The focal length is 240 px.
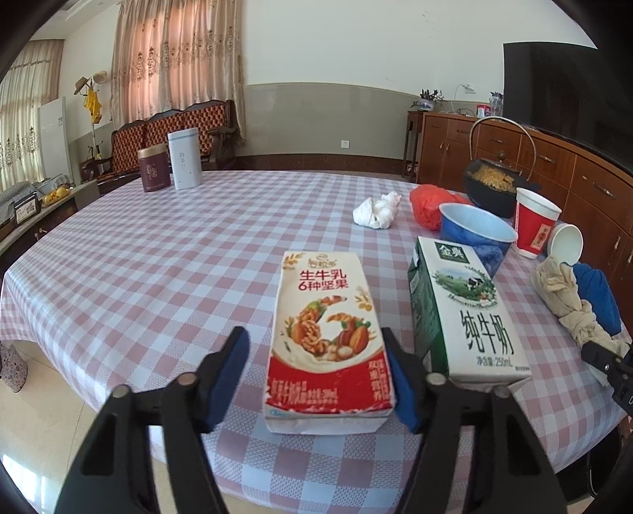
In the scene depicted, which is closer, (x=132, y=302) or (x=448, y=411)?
(x=448, y=411)

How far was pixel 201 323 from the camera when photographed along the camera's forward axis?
5.92 inches

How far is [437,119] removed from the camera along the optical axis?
1467 millimetres

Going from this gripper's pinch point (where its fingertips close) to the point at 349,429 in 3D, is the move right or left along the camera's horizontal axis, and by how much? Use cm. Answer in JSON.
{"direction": "right", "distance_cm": 1.7}

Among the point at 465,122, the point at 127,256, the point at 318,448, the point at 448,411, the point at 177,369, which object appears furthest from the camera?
the point at 465,122

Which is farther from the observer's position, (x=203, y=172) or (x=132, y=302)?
(x=203, y=172)

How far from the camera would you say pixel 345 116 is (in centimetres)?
211.0

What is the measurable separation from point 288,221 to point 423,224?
0.536 feet

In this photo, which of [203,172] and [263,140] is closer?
[203,172]

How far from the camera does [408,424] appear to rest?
65 mm

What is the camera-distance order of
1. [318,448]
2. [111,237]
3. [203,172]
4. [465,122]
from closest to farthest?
[318,448]
[111,237]
[203,172]
[465,122]

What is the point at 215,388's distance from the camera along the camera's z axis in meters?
0.071

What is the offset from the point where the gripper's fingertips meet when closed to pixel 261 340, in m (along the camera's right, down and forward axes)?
(-0.029, 0.009, 0.012)

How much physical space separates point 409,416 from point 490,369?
0.153ft

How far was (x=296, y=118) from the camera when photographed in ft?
6.925

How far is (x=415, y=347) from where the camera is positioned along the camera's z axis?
0.134 m

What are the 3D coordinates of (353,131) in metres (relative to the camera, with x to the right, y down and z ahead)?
(0.456, -1.444, 2.205)

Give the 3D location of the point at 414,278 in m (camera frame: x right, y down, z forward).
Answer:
(0.079, 0.006, 0.171)

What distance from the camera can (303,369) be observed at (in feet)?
0.300

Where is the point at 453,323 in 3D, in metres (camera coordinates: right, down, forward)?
(0.070, 0.026, 0.100)

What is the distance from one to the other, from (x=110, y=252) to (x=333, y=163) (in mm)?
2500

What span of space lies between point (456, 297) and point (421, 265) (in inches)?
1.74

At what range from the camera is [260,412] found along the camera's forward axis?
10.3 cm

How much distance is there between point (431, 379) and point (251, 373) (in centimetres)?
9.2

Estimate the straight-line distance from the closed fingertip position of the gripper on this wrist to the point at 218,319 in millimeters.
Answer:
66

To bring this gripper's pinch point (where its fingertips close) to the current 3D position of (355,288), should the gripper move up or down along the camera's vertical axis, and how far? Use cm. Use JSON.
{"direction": "up", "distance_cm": 2.5}

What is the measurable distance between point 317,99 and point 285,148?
626mm
